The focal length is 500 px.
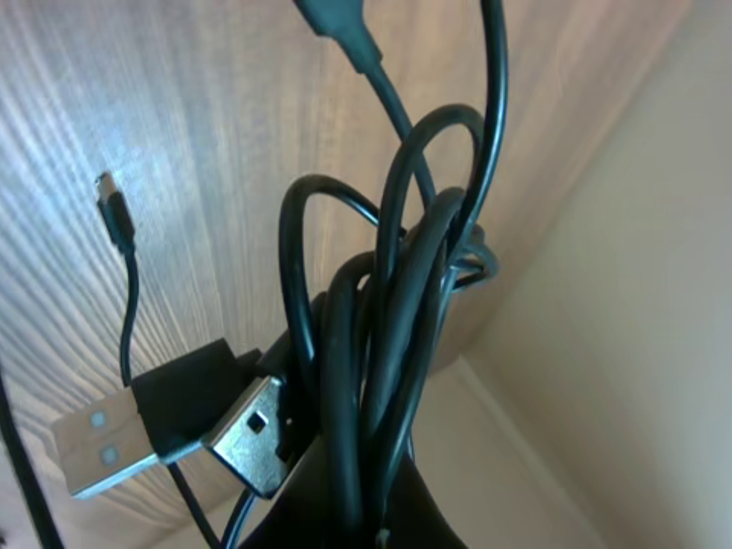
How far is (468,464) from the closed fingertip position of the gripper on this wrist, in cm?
93.6

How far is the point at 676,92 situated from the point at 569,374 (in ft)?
1.528

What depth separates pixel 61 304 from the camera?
0.286 meters

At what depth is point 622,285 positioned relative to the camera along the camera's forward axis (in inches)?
25.27

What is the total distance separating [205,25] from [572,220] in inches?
22.57

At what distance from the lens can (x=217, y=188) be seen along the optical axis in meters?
0.287

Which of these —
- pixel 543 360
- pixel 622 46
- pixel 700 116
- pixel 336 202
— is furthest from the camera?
pixel 543 360

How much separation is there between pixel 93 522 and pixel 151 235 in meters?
0.478

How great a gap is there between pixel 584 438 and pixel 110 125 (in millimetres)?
861

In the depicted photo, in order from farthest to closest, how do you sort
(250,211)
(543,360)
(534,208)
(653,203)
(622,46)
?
(543,360), (534,208), (653,203), (622,46), (250,211)

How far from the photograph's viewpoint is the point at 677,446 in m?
0.678

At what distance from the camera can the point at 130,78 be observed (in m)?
0.210

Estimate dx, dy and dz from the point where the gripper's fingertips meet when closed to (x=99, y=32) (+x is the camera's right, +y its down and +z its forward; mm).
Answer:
(-101, -128, 94)

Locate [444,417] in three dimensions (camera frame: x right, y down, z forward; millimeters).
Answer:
(157, 287, 994)

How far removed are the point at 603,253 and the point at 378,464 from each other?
655 mm

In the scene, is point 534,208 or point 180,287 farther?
point 534,208

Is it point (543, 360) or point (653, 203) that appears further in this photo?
point (543, 360)

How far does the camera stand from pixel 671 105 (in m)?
0.499

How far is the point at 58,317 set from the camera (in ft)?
0.959

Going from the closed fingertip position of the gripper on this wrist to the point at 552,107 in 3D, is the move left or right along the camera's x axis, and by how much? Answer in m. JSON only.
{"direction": "right", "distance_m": 0.169}

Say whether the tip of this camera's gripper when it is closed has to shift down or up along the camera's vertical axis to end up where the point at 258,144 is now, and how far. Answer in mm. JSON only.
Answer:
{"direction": "up", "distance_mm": 108}

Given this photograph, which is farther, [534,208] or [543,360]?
[543,360]

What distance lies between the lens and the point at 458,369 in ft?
3.431

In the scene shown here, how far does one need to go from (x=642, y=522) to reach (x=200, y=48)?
0.942 meters

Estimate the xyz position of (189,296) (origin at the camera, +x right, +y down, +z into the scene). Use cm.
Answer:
(-12.6, 1.6, 35.1)

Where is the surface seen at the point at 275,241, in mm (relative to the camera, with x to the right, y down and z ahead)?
(-66, -24, 359)

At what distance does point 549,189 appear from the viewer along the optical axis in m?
0.597
